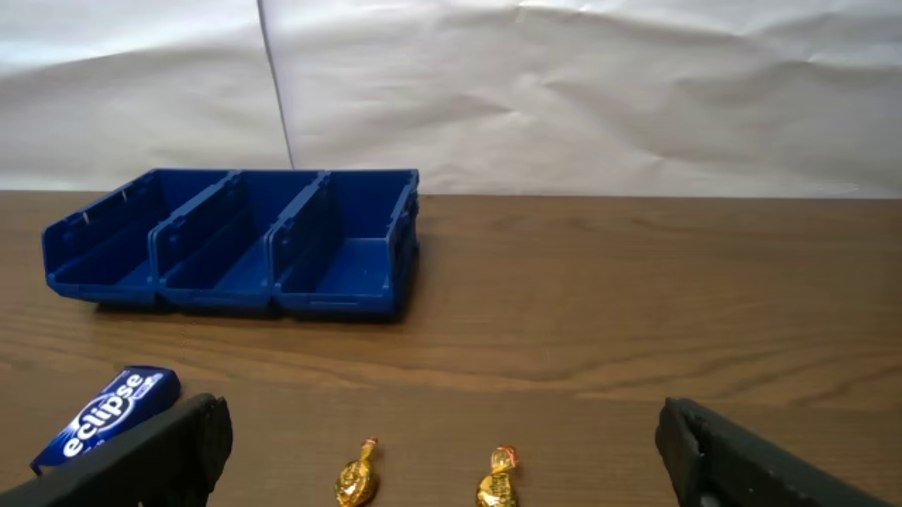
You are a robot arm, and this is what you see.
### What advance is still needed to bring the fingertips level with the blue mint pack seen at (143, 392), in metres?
~0.143 m

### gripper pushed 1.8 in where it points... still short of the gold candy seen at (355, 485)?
Yes

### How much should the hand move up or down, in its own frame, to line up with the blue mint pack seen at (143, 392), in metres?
Down: 0.143 m

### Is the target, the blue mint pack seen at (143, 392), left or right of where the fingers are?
Left

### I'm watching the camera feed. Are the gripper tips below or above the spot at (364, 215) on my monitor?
Below

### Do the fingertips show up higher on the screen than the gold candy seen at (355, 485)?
Yes

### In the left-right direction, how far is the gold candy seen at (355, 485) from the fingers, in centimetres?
Left: 5.4 cm

